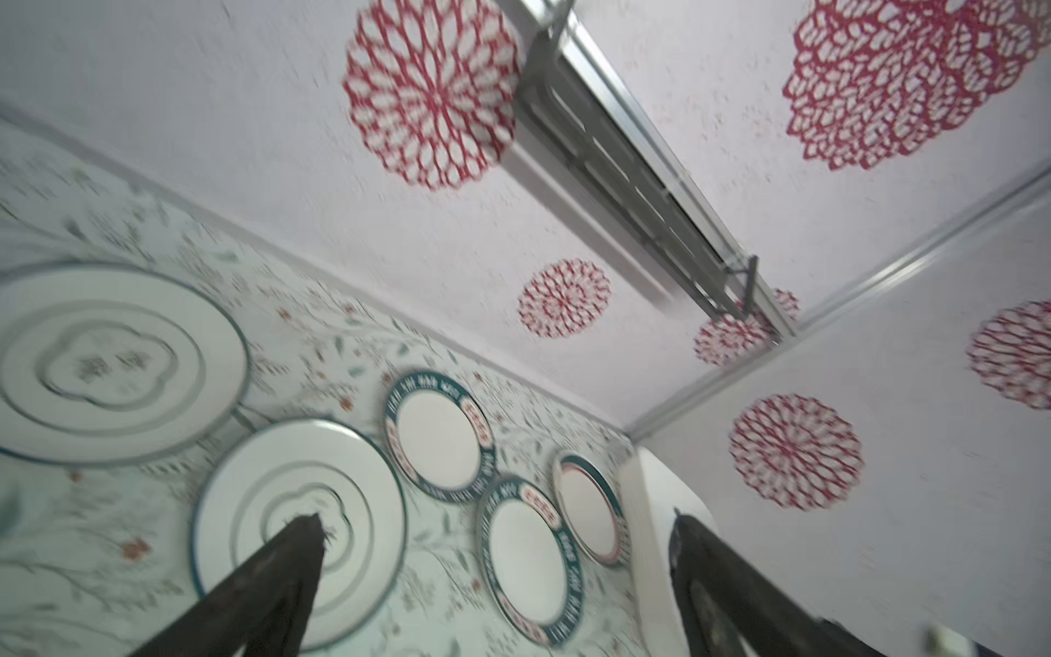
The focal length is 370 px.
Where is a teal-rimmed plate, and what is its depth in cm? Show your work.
Pixel: (439, 434)
Opposite edges: (416, 372), (463, 502)
Span in pixels = sqrt((463 - 416)^2 + (502 - 372)^2) = 138 px
Actual span ≈ 17.0 cm
Depth = focal length * actual span / span in pixels = 370 * 17.0 / 138 = 45.6 cm
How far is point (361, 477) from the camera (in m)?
0.379
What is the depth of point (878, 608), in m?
0.569
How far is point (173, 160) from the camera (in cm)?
42.8
